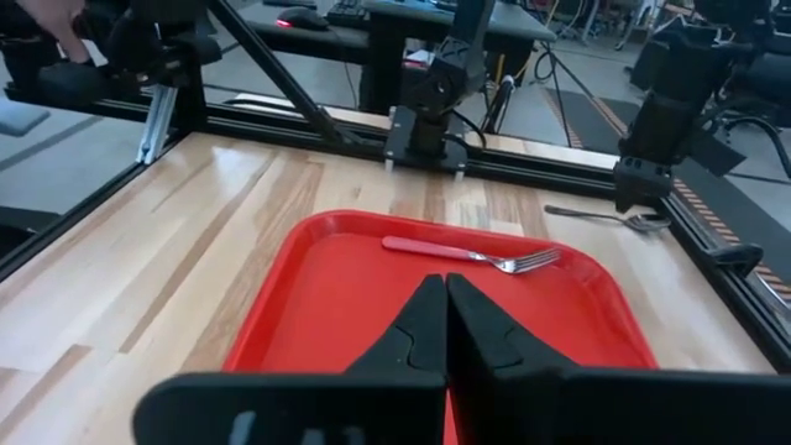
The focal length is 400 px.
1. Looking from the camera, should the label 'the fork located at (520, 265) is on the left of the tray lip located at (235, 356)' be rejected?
yes
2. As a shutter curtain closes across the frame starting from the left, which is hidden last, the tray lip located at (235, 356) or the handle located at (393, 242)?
the handle
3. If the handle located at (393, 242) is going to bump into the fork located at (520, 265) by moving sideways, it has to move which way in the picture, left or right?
right
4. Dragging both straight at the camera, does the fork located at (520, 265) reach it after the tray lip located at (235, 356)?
yes
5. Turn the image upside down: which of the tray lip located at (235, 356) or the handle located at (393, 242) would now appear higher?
the tray lip
